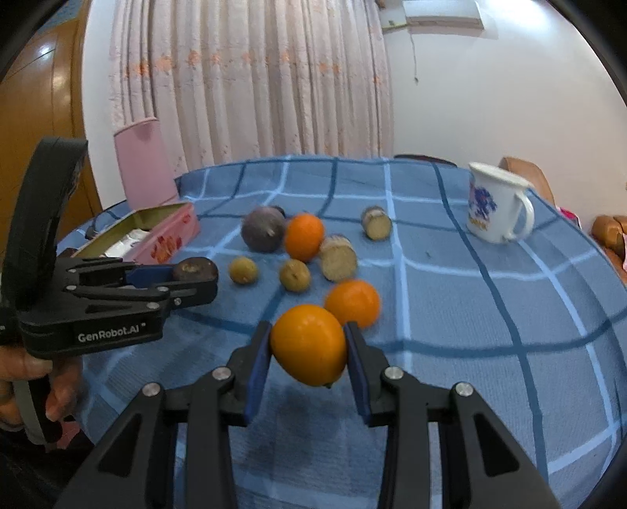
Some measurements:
The camera is separated from point (421,266) by 22.2 cm.
The camera is separated from point (136,221) by 35.2 cm.
Measured from the camera, point (425,153) is 211.5 cm away.
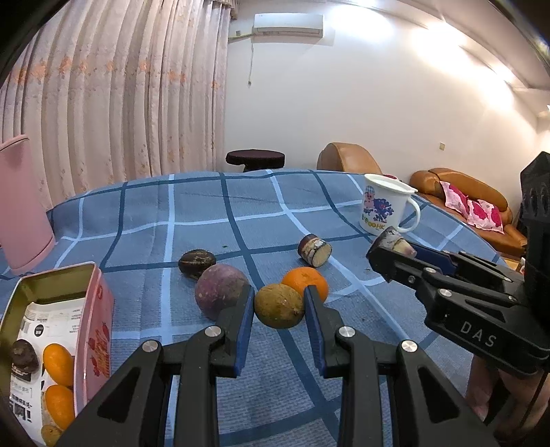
The camera is separated from point (300,357) by 15.5 cm.
The camera is separated from point (276,342) by 16.8 cm.
Measured from the camera, point (194,98) is 161.2 cm away.
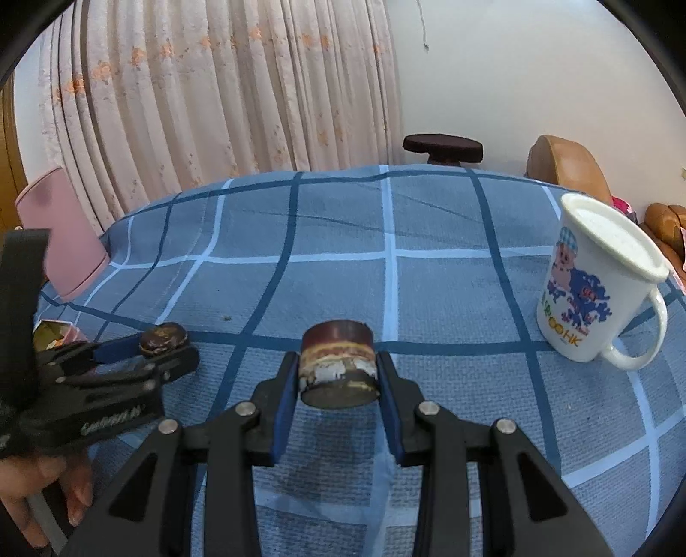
The camera is separated from point (389,303) by 19.5 cm.
The camera is separated from point (253,126) by 109.6 cm.
Measured from the camera, point (361,208) is 26.5 cm away.
